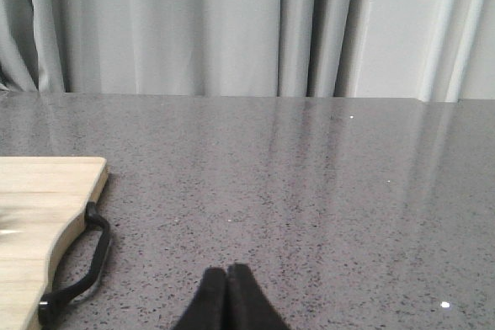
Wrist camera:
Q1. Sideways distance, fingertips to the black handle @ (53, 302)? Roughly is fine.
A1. Approximately 88 millimetres left.

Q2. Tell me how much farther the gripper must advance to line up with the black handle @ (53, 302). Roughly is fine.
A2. The black handle @ (53, 302) is 75 millimetres ahead.

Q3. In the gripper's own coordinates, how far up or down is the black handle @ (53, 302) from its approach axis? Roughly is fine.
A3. I'd say 56 millimetres down.

